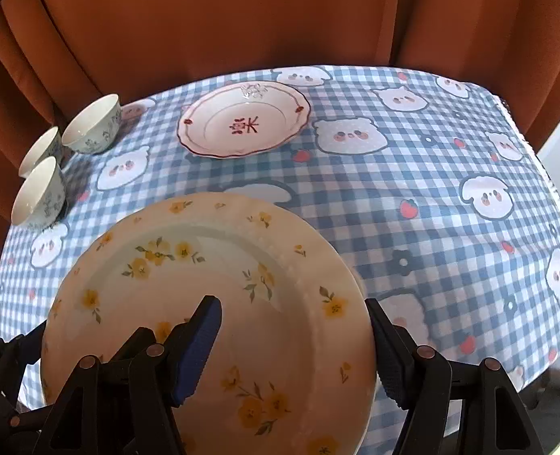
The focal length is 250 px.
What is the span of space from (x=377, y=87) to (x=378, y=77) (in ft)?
0.113

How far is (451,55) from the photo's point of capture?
0.354m

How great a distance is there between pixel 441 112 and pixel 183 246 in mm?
460

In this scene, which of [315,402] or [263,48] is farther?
[263,48]

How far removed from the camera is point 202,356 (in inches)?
3.40

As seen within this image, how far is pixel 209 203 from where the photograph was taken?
0.489ft

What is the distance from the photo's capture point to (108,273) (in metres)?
0.135

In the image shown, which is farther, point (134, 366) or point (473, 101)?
point (473, 101)

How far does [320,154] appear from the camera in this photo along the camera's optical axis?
0.299 metres

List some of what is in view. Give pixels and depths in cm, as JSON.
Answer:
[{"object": "red-trimmed plate", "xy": [246, 123], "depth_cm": 32.7}]

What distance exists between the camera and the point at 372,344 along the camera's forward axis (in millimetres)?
87

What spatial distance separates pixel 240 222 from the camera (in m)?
0.136

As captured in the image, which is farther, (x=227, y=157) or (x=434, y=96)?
(x=434, y=96)

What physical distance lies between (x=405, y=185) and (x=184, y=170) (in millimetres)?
278

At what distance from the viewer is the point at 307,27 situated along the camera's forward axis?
33.9cm

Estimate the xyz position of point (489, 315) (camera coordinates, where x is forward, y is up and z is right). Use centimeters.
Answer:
(18.6, -9.3, 22.8)

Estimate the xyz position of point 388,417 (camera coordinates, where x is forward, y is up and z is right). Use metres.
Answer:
(0.155, -0.166, 0.094)

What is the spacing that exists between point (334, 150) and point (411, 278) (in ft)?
0.590
